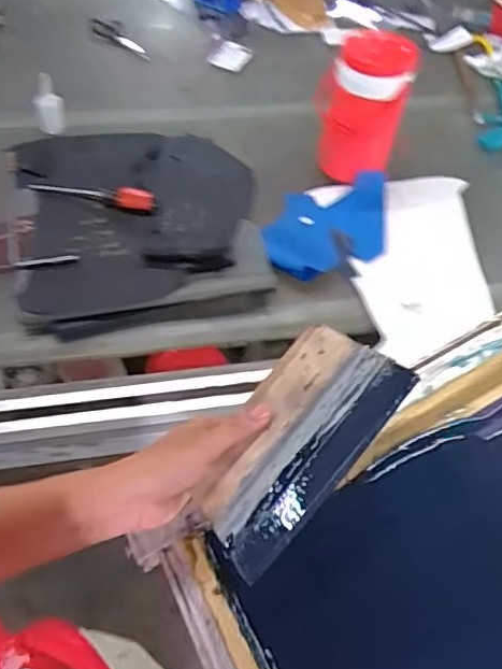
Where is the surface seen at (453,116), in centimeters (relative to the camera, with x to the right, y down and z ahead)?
(42.0, -45.2, 126.8)

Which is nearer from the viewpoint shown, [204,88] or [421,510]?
[421,510]

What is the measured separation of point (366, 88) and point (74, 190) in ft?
1.709

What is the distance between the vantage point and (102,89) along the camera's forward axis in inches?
50.26

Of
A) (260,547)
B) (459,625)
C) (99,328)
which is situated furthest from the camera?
(99,328)

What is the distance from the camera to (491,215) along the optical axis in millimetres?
1139

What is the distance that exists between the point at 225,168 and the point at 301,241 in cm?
21.8

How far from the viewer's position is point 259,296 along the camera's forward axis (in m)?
0.956

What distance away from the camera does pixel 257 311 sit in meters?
0.956

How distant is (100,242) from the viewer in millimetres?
999

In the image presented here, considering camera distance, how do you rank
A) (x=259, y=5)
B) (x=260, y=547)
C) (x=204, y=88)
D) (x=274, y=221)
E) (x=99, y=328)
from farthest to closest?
(x=259, y=5) > (x=204, y=88) > (x=274, y=221) > (x=99, y=328) > (x=260, y=547)

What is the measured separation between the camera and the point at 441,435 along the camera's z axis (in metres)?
0.572

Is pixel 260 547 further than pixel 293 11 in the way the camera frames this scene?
No

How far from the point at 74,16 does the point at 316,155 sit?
656mm

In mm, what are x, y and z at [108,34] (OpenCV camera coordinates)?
(-310, -648, 1300)

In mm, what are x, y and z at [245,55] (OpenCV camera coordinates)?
(-12, -628, 1359)

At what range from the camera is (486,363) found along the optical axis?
1.922ft

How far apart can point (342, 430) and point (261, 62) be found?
1.106m

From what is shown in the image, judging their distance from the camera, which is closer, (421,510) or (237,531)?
(237,531)

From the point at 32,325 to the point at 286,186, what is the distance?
0.531 metres

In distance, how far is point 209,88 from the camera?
50.29 inches

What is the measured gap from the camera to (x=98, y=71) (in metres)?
1.294

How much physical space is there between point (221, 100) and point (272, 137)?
135mm
